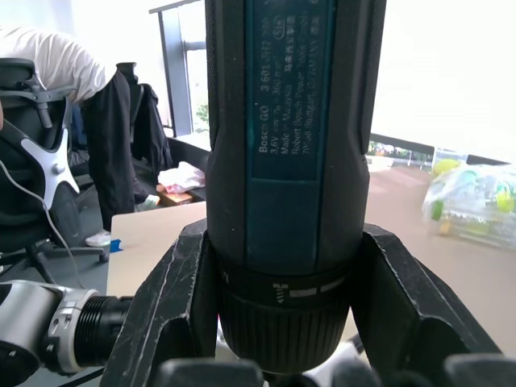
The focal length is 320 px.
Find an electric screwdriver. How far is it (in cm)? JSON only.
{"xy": [293, 64], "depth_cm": 5.7}
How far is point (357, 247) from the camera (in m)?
0.073
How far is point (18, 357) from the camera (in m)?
0.237
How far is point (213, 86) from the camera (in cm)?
6.3
